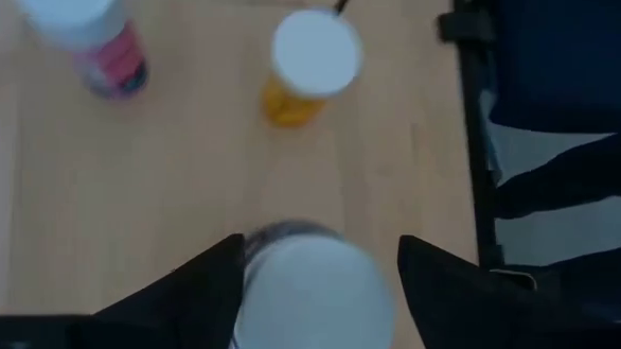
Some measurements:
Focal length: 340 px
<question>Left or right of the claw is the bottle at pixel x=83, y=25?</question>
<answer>left</answer>
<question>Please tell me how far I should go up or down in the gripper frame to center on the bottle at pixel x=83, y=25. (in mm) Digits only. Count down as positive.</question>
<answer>-73</answer>
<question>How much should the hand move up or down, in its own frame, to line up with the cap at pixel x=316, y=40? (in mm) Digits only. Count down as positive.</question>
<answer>-69</answer>
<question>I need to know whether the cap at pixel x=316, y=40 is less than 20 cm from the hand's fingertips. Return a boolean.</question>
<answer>true</answer>
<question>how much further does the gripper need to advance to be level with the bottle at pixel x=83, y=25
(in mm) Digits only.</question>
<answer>59</answer>
